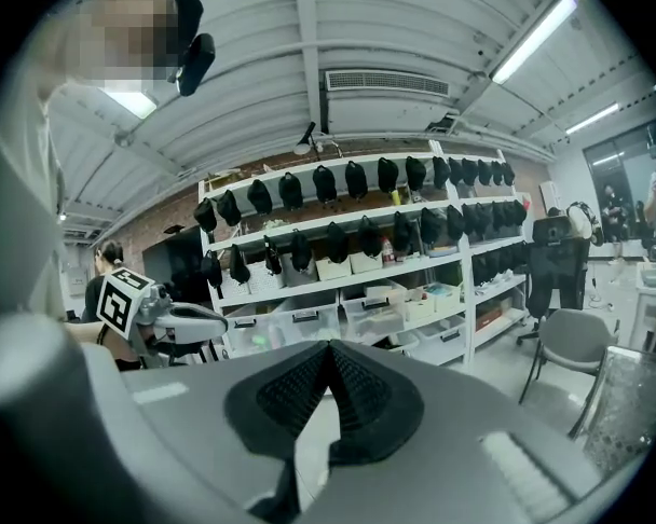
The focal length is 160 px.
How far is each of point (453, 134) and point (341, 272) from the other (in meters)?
2.320

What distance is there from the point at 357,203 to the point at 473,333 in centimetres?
167.8

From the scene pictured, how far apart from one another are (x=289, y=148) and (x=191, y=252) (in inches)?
61.40

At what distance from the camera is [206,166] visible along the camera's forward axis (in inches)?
61.39

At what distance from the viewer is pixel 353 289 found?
149.2 cm

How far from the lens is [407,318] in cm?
107.2

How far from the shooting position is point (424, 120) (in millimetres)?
1304

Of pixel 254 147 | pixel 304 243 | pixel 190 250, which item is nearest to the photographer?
pixel 304 243

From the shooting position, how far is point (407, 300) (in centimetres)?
130.2

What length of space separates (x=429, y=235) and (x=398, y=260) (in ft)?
0.968

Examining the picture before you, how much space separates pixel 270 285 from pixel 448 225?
4.448ft

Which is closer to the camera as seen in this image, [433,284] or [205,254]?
[205,254]

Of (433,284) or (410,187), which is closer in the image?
(410,187)

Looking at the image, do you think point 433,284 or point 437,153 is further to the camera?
point 433,284

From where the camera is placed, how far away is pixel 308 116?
5.012 ft

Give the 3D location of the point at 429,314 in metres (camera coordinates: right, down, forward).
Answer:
(0.756, 0.391, 1.057)

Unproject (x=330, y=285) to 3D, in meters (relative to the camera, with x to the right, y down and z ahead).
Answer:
(0.018, 0.154, 1.067)

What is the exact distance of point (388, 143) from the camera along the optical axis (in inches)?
65.08

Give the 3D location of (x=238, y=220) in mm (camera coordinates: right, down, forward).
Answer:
(-645, -300, 1076)

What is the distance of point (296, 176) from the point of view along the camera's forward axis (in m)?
1.078

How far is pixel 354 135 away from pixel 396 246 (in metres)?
1.381

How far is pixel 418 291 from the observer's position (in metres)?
1.278

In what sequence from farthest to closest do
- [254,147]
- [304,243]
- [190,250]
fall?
[254,147], [190,250], [304,243]
